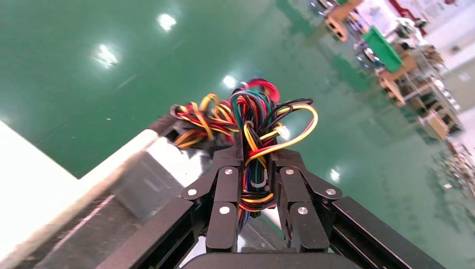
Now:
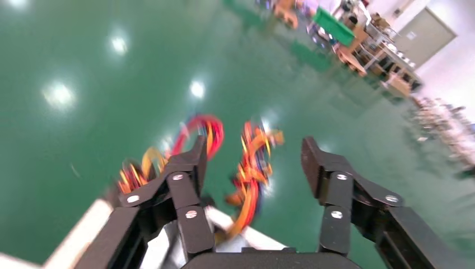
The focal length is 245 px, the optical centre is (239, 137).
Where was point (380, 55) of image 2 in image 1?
[424, 89]
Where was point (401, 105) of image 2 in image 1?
[434, 146]
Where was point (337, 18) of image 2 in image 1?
[388, 42]
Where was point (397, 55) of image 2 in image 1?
[443, 94]
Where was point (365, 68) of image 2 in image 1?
[405, 98]
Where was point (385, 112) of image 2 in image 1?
[415, 148]
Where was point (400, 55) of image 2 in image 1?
[446, 94]
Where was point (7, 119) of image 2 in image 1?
[60, 61]
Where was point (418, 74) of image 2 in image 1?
[461, 118]
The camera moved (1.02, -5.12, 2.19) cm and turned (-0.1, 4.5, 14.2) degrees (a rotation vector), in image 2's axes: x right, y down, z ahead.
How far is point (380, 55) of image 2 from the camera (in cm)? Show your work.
In image 1: (424, 89)
Lens distortion: small
Without the rotation = (424, 89) rotated by (0.1, -4.5, -14.2) degrees = (379, 52)
Parallax in y = 52 - 55 = -3 px, too small to triangulate
Depth by eye ≈ 328.2 cm
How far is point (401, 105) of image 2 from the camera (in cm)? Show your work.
In image 1: (434, 146)
Lens distortion: small
Without the rotation = (434, 146) rotated by (0.1, -4.5, -14.2) degrees = (401, 102)
Parallax in y = 102 - 105 = -3 px, too small to triangulate
Depth by eye ≈ 352.7 cm
